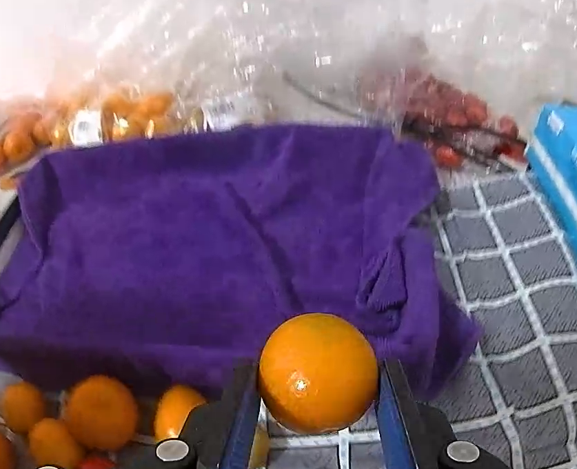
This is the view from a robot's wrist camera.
Can you tell how far pixel column 309, row 237 is from the camera?
(A) 6.3 cm (B) 13.6 cm (C) 29.0 cm
Answer: (C) 29.0 cm
Find the distance between pixel column 576, row 6 and pixel column 110, row 230.
(A) 46.7 cm (B) 69.2 cm
Answer: (A) 46.7 cm
What distance is pixel column 495, row 462 from the camera at?
(A) 12.9 cm (B) 6.4 cm
Answer: (B) 6.4 cm
Give the depth of pixel column 107, row 167 relative to the camera.
(A) 35.8 cm (B) 67.3 cm (C) 126.8 cm
Answer: (A) 35.8 cm
Find the difference in distance from the camera, pixel column 410, row 112 versus pixel column 143, row 363.
(A) 24.2 cm (B) 14.8 cm
Answer: (B) 14.8 cm
How far is pixel column 410, row 112 to pixel column 309, row 237?
(A) 15.6 cm (B) 9.9 cm (C) 6.3 cm (D) 4.0 cm
Answer: (A) 15.6 cm
Estimate how far pixel column 495, row 462 lies from pixel column 143, row 363 in the physical scene.
(A) 30.4 cm (B) 10.9 cm (C) 18.2 cm
Answer: (C) 18.2 cm
please estimate depth for pixel column 576, row 6
(A) 4.1 cm (B) 15.2 cm (C) 29.3 cm (D) 7.9 cm
Answer: (C) 29.3 cm
